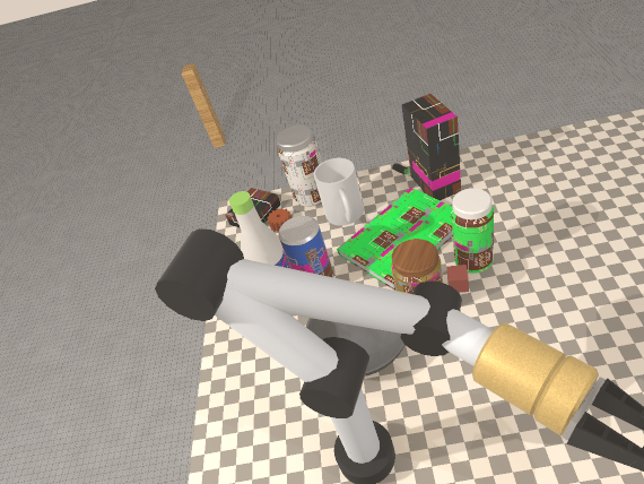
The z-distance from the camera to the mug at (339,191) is 0.938 metres.
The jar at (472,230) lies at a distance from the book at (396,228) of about 0.186 metres.
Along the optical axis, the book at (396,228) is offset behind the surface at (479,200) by 0.168 metres.
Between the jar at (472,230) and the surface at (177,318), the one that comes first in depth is the jar at (472,230).
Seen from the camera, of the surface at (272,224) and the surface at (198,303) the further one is the surface at (272,224).
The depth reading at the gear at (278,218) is 1.021 metres.
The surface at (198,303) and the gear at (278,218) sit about 0.571 metres from each other.
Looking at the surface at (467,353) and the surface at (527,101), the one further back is the surface at (527,101).
